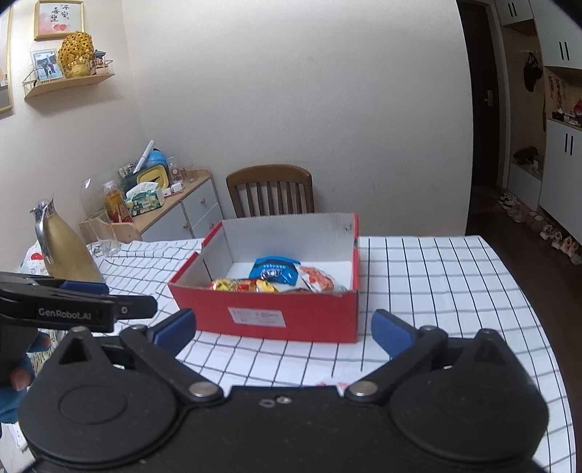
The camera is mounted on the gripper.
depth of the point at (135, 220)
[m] 0.916 m
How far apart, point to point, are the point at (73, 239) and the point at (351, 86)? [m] 1.117 m
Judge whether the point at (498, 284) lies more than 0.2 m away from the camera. Yes
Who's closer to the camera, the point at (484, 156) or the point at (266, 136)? The point at (266, 136)
